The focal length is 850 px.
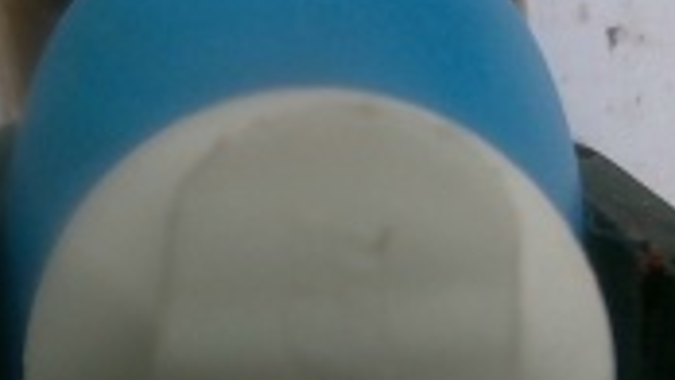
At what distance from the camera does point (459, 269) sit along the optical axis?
60mm

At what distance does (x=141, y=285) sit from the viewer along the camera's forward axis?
58mm

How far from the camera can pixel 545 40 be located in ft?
1.070

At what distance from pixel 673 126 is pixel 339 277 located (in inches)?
11.79

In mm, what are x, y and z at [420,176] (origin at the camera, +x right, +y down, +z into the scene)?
(6, -1, 62)

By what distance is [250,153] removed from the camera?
60mm

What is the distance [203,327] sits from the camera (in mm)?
57

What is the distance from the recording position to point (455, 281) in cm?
6.0

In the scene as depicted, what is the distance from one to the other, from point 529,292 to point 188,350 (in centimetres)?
2.4

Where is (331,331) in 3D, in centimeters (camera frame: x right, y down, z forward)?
(-0.1, 0.9, 5.8)

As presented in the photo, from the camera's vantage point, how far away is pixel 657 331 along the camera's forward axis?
0.258 ft

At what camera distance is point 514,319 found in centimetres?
6.1

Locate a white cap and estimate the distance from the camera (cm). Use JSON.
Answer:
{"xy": [320, 343], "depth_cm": 5.8}
